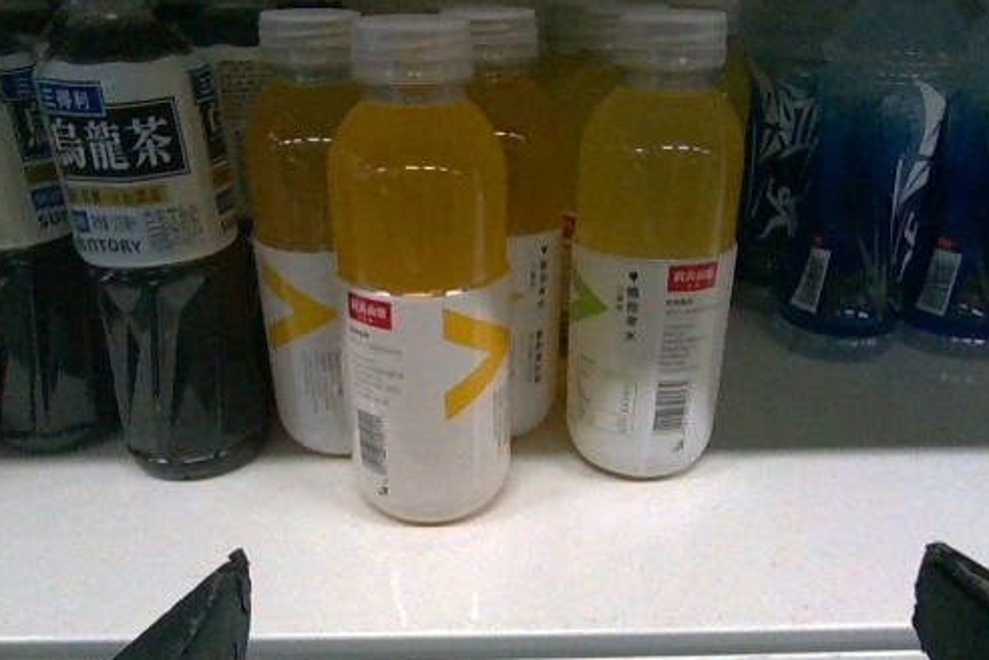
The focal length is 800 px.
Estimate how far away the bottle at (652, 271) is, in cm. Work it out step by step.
Physical size ≈ 18.0 cm
Endpoints: (638, 476), (671, 10)
Apparent size = sqrt((671 - 638)^2 + (476 - 10)^2) = 467 px
Depth = focal length * physical size / apparent size = 800 * 18.0 / 467 = 30.8 cm
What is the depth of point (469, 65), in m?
0.259
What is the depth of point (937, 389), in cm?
42.2
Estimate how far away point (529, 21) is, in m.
0.299
